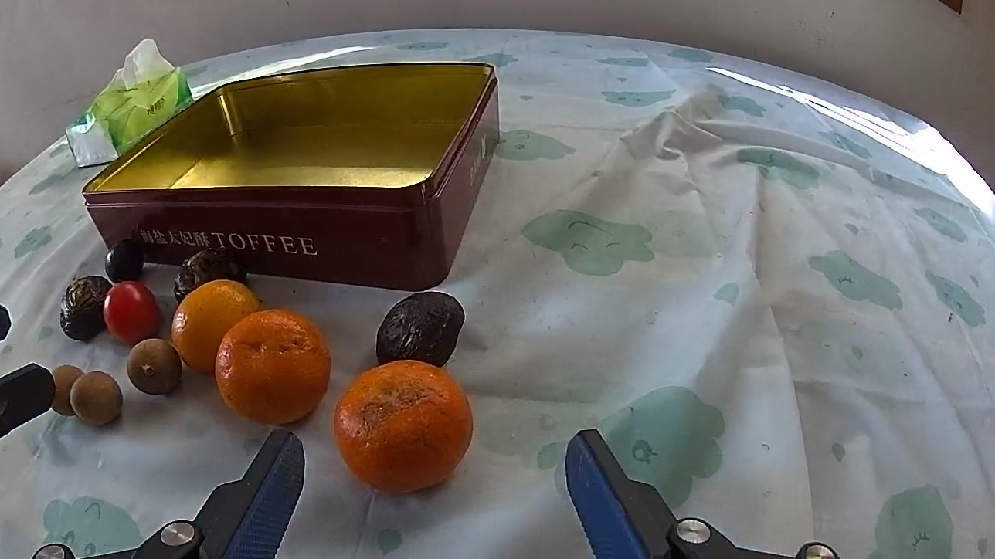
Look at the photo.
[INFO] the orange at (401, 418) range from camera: 131 millimeters
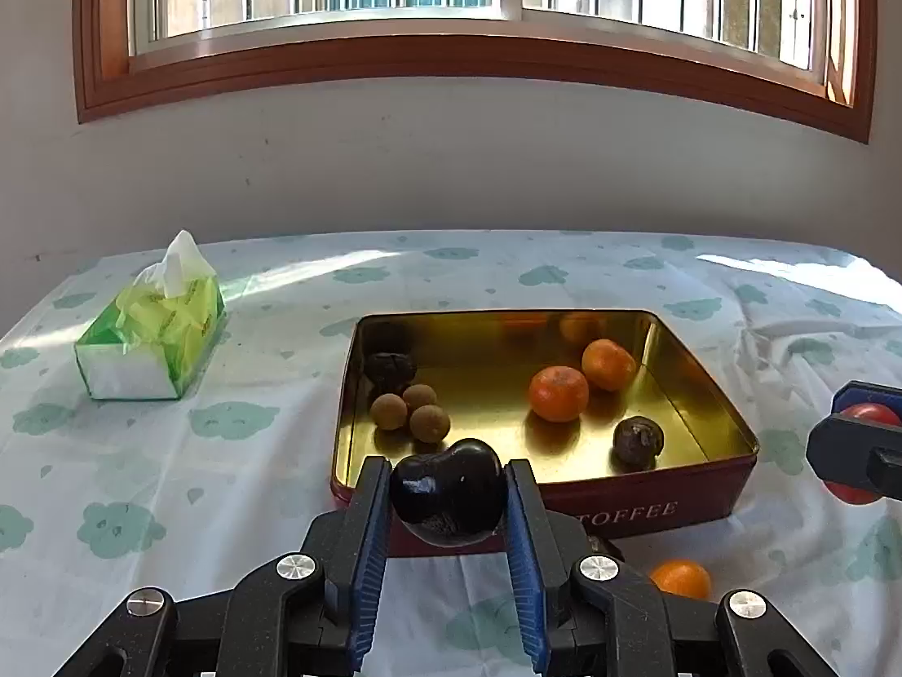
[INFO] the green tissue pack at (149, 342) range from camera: 333 millimeters
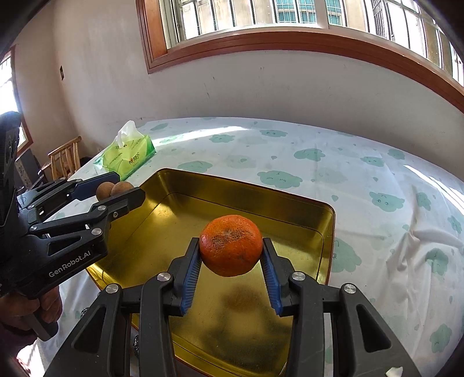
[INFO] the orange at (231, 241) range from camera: 100 millimeters
